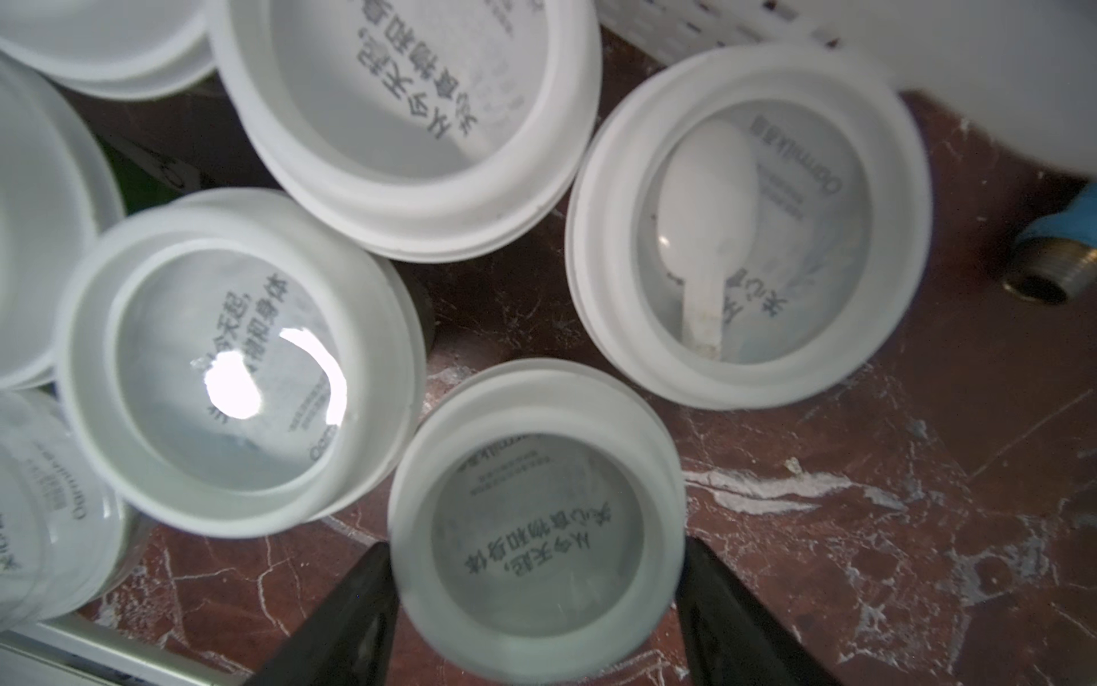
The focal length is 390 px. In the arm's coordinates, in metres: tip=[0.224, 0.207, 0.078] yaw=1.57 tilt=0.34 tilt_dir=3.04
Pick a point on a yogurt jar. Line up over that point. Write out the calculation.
Yogurt jar: pixel (241, 355)
Where the gripper would land: (541, 557)
Offset right in the picture ≈ -0.071 m
Offset up in the picture ≈ 0.047 m
Picture right, in the arm's axes = (cos(yaw), sin(yaw)) = (cos(1.57), sin(1.57)) = (0.001, 1.000)
Picture up, in the arm's axes = (-sin(yaw), cos(yaw)) = (-1.000, 0.001)
Move = offset right × picture right + offset up × picture up = -0.071 × (0.001, 1.000) + 0.047 × (-1.000, 0.001) = (-0.047, -0.071) m
New position = tip + move = (0.224, 0.207) + (-0.047, -0.071) = (0.177, 0.136) m
Length of the move = √((-0.047)² + (-0.071)²) = 0.085 m
Lined up before the move (within 0.02 m)? 0.085 ≥ 0.02, so no
